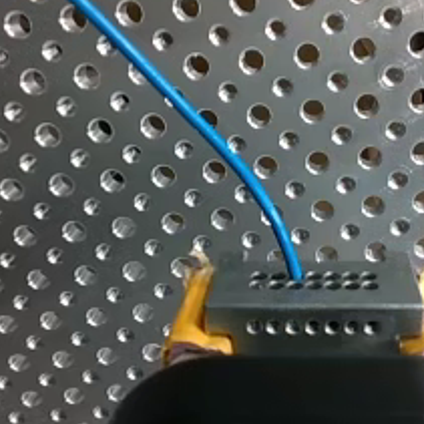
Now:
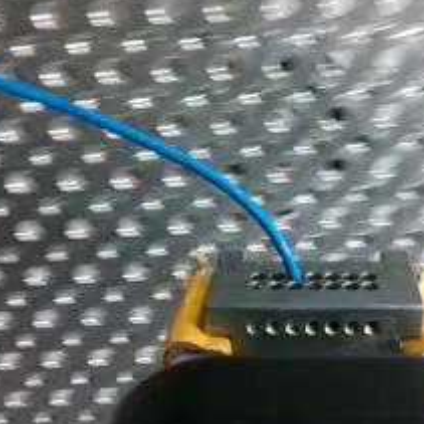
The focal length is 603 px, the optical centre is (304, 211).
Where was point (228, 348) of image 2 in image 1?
moved
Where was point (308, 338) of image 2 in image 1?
moved
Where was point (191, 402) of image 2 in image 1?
on the gripper
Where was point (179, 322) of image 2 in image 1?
on the gripper
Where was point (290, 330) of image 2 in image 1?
moved
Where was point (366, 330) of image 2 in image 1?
moved
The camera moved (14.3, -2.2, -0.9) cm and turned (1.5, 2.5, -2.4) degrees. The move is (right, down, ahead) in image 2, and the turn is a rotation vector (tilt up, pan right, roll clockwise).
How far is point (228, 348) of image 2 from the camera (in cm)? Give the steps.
Match in image 1: it moved, so can't triangulate
Estimated depth ≈ 11.2 cm
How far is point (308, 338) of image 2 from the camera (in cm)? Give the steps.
Match in image 1: it moved, so can't triangulate
Estimated depth ≈ 11.1 cm
